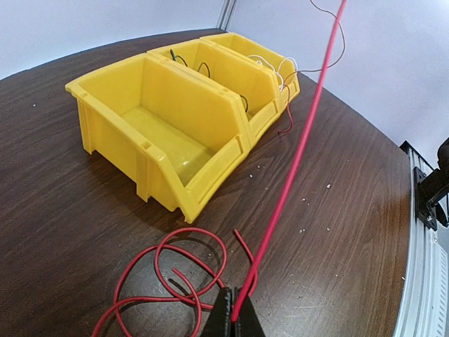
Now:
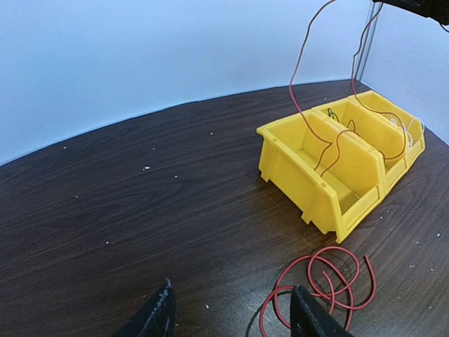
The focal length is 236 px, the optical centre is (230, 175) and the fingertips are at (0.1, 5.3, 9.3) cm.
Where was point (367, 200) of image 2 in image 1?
[224, 157]
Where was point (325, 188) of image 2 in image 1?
[149, 150]
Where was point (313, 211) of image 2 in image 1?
[146, 184]
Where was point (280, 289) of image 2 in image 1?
[121, 303]
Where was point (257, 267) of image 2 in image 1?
[88, 275]
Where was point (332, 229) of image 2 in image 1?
[175, 205]
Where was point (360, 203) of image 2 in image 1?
[213, 163]
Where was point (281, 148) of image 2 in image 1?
[91, 104]
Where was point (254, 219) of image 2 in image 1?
[77, 208]
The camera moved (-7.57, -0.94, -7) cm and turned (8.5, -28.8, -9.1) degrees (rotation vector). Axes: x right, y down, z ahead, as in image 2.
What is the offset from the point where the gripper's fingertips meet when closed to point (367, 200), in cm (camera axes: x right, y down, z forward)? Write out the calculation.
Same point in image 1: (224, 157)
Lens distortion: too large to triangulate
Depth ≈ 28.0 cm
Right of the camera ≈ 18.3 cm
Down from the camera ≈ 3.3 cm
Offset = (right, down, depth) - fingertips = (18.3, 3.3, 28.0) - (0.1, 5.3, 9.3) = (18.2, -2.0, 18.7) cm
Would the fingertips close on that exact spot? no
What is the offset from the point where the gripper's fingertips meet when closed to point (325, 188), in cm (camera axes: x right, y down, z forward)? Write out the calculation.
Same point in image 1: (149, 150)
Lens distortion: too large to triangulate
Depth ≈ 24.6 cm
Right of the camera ≈ 10.5 cm
Down from the camera ≈ 1.4 cm
Offset = (right, down, depth) - fingertips = (10.5, 1.4, 24.6) - (0.1, 5.3, 9.3) = (10.4, -3.9, 15.3) cm
Would the fingertips close on that exact spot? no
